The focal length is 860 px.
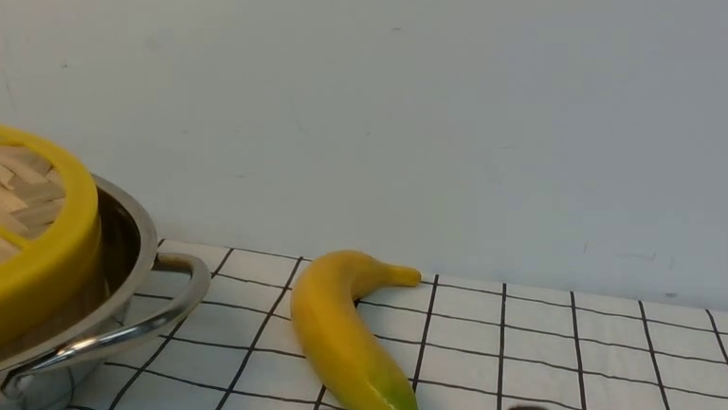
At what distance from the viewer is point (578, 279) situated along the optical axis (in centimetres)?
59.9

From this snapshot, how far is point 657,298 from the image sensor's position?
1.960ft

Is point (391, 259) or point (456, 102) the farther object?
point (391, 259)

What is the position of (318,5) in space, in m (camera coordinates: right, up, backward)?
(-0.028, 0.125, -0.550)

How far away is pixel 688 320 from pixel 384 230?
21.6 cm

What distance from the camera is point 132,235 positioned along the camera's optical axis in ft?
1.485

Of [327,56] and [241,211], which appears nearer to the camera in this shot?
[327,56]

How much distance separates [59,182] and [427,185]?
0.243 metres

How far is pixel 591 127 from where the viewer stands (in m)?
0.559

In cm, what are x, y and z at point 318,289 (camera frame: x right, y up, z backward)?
(-2.6, -4.9, -49.4)

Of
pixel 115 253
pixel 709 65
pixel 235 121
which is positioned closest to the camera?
pixel 115 253

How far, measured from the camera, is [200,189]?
0.603 meters

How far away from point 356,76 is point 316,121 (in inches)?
1.62

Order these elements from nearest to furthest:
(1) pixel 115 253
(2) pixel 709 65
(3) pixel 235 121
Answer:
1. (1) pixel 115 253
2. (2) pixel 709 65
3. (3) pixel 235 121

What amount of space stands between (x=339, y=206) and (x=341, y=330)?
158 millimetres

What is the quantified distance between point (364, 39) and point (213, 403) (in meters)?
0.249

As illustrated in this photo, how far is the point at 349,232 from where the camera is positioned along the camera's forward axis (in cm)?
60.4

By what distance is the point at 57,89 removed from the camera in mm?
587

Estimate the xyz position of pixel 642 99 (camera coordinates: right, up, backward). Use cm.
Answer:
(17.8, 6.8, -54.8)

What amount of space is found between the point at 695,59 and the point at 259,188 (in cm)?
29.7

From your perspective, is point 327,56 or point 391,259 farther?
point 391,259

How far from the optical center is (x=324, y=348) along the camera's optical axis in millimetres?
449

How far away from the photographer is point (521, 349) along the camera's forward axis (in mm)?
516
